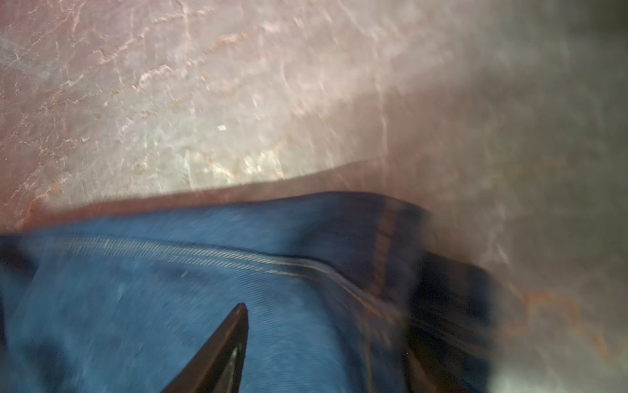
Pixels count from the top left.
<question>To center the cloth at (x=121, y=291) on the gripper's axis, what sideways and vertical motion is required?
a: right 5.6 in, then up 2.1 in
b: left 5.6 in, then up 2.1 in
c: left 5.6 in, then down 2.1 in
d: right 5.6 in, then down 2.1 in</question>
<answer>c</answer>
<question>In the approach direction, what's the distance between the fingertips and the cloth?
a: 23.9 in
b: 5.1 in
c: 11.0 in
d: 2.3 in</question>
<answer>d</answer>
